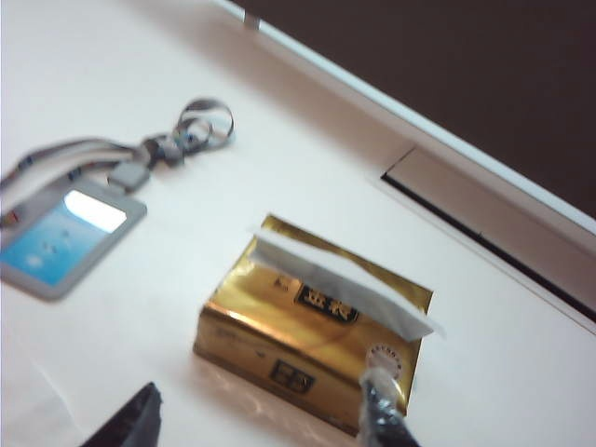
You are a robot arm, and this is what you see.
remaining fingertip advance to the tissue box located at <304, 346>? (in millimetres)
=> 113 mm or so.
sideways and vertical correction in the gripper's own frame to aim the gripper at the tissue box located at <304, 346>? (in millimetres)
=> It's 8 mm to the right and 112 mm down.
